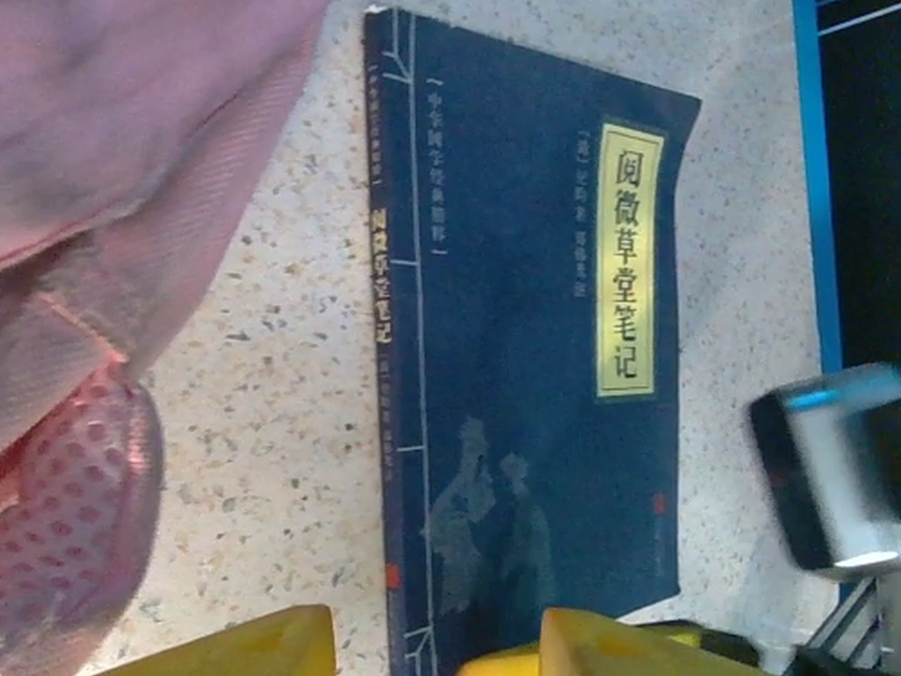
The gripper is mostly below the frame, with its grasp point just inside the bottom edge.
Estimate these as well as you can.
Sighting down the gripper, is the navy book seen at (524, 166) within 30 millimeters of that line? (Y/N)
N
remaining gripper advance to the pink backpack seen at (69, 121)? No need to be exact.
Around 8 centimeters to go.
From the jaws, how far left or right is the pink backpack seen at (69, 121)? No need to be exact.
Looks like 7 centimeters to the left.
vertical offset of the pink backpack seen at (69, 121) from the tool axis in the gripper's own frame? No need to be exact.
It's 6 centimeters up in the gripper's frame.
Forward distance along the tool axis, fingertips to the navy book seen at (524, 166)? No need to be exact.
16 centimeters.
